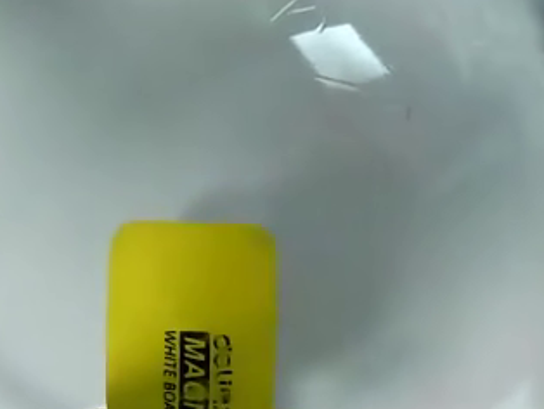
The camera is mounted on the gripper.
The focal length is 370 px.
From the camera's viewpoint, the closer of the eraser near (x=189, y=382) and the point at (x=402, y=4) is the eraser near (x=189, y=382).
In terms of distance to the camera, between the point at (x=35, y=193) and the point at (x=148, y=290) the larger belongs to the point at (x=35, y=193).
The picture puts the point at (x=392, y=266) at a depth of eighteen centimetres.
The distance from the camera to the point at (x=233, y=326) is nine centimetres.
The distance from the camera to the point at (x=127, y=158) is eighteen centimetres.
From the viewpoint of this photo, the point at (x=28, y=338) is fifteen centimetres away.
